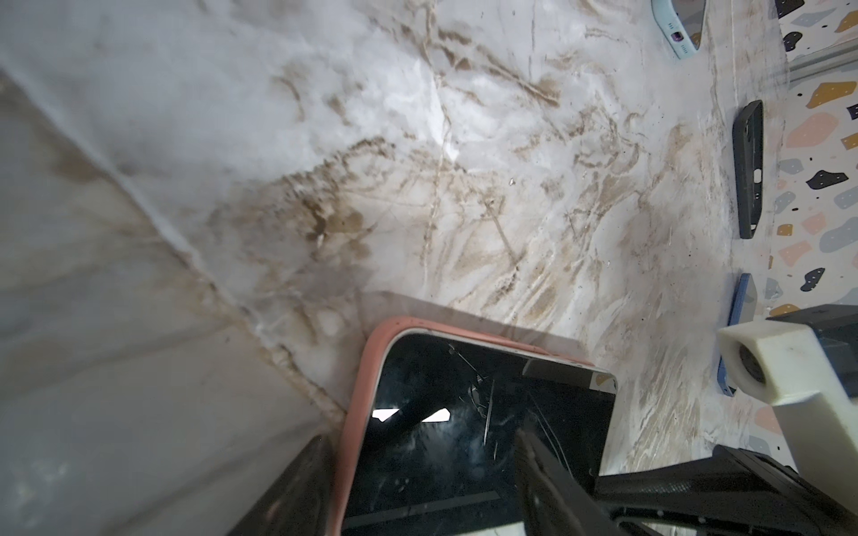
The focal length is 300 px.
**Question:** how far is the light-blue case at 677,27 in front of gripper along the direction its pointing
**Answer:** 0.208 m

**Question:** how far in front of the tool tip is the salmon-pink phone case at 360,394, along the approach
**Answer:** 0.008 m

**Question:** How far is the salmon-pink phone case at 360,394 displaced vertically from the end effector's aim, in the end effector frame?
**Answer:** up by 0.016 m

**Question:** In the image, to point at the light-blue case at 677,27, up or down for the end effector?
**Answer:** up

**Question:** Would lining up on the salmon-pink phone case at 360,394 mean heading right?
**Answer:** no

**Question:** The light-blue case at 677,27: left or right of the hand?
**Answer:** right

